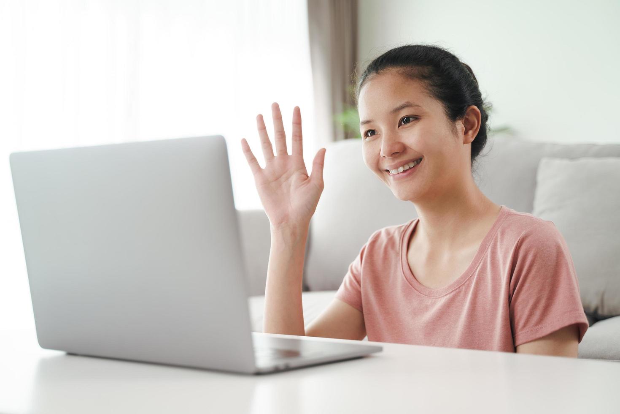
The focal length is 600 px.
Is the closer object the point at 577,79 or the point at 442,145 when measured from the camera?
the point at 442,145

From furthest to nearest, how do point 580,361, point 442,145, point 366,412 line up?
point 442,145 > point 580,361 > point 366,412

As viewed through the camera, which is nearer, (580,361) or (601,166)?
(580,361)

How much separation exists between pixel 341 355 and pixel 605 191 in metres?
1.52

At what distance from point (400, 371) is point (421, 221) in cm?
75

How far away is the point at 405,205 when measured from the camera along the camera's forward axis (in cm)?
222

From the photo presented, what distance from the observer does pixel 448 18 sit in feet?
13.2

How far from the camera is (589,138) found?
11.3 feet

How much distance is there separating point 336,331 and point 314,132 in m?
2.95

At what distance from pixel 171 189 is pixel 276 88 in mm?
3389

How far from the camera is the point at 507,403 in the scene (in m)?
0.44

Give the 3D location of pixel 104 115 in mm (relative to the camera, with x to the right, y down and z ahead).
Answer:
(-984, -440, 2881)

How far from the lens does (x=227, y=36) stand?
3.54 metres

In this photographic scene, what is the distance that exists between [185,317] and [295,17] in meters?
3.70

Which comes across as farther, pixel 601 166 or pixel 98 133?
pixel 98 133

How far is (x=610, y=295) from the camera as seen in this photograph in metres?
1.73

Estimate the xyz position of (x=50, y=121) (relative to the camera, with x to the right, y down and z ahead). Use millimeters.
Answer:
(-1147, -380, 2660)

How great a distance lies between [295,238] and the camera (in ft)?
3.52

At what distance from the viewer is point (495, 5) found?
3.85m

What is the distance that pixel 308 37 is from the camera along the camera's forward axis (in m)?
4.12

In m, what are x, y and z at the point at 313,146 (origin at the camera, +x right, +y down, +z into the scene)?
(0.02, -0.41, 4.12)

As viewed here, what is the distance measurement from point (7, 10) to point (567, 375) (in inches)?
104

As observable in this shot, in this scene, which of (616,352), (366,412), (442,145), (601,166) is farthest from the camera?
(601,166)
